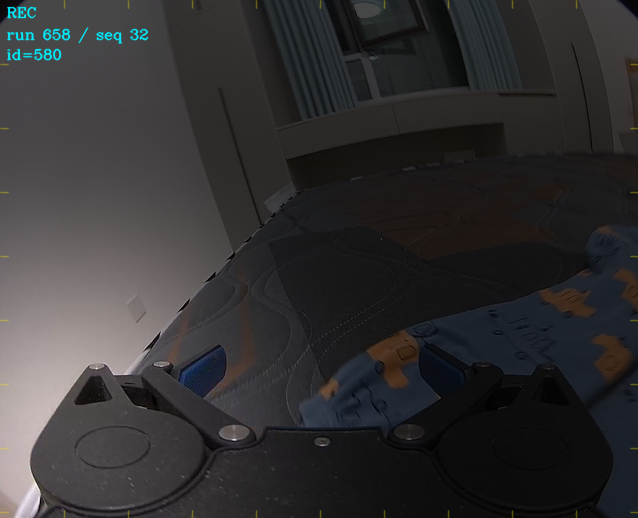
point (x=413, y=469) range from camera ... 2 inches.
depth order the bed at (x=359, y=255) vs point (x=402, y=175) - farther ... Point (x=402, y=175).
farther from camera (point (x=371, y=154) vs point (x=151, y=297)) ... Point (x=371, y=154).
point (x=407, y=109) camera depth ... 56 inches.
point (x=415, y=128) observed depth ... 58 inches.
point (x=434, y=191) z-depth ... 29 inches.
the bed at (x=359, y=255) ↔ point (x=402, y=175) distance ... 26 inches.
